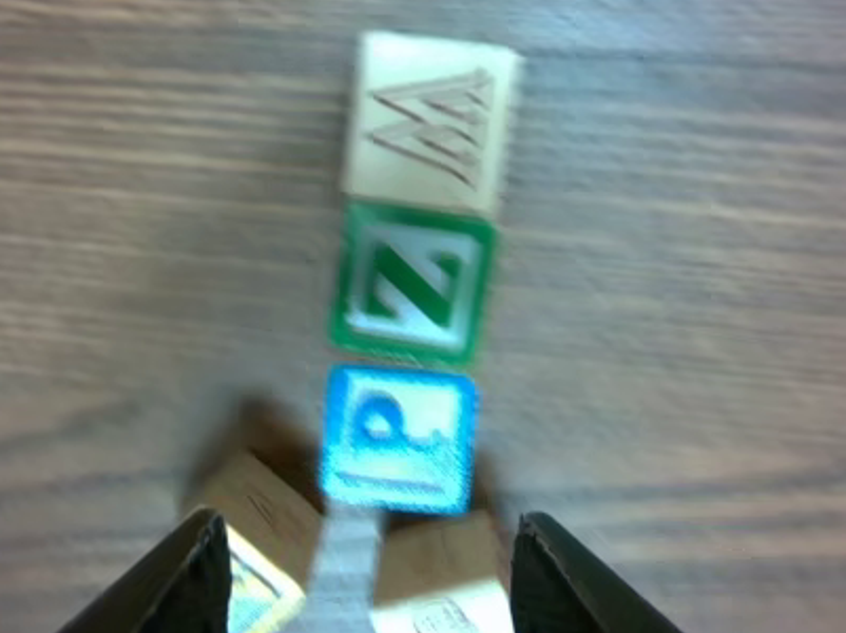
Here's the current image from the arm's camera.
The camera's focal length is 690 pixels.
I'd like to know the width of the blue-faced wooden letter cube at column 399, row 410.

0.030 meters

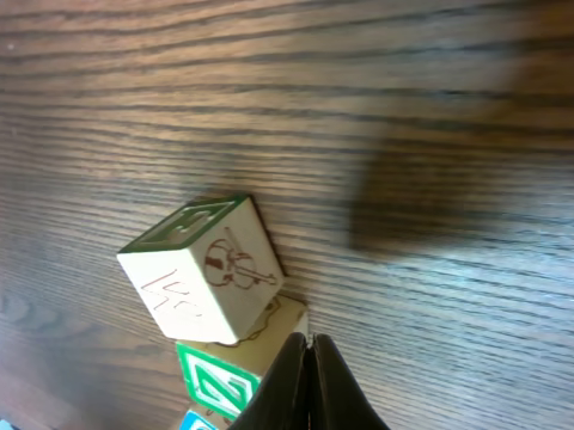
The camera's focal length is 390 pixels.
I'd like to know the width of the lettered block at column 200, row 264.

0.039 meters

